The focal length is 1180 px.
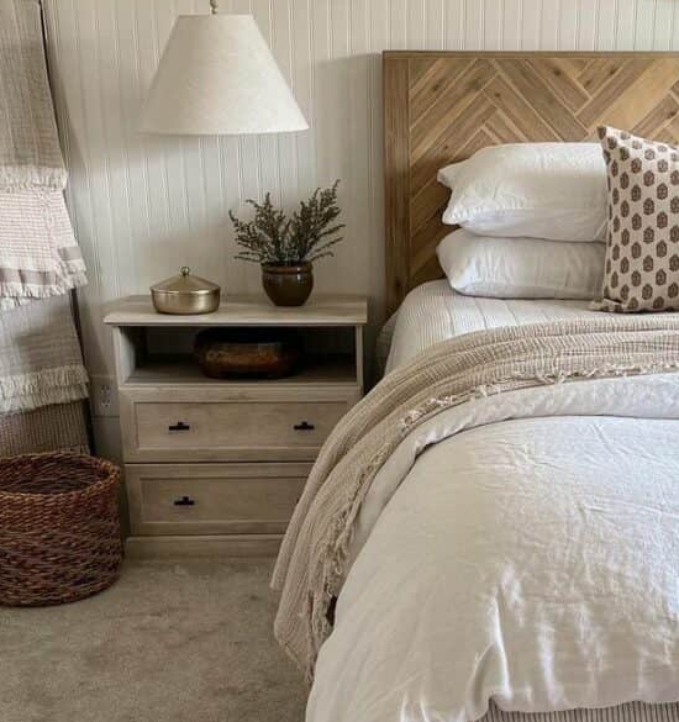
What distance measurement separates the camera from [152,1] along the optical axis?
3282 millimetres

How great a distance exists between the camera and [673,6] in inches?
126

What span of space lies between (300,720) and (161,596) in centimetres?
71

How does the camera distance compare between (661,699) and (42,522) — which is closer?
(661,699)

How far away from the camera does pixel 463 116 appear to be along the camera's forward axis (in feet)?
10.6

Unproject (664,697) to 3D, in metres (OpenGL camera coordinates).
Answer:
(0.37, -0.38, -1.30)

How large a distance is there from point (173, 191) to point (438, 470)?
2.01 meters

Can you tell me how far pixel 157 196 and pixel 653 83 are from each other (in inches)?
55.3

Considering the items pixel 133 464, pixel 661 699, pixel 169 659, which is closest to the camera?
pixel 661 699

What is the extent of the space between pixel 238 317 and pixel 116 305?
1.43 feet

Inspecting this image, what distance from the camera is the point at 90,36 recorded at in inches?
130

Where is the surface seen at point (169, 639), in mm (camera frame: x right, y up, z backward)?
(-382, -630, -2663)

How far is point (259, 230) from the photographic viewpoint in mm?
3333

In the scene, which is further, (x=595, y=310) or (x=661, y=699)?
(x=595, y=310)

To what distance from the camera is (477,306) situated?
2.81m

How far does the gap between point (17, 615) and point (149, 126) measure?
48.1 inches

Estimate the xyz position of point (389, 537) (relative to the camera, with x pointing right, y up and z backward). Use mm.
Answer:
(66, -232, -1540)

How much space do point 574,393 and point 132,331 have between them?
1.82m

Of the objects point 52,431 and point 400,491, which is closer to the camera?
point 400,491

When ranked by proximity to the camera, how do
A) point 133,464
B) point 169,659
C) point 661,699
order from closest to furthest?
point 661,699, point 169,659, point 133,464

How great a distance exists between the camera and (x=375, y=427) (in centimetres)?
192

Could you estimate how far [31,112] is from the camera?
3221 mm

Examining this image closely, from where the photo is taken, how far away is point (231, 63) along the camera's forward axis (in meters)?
2.92
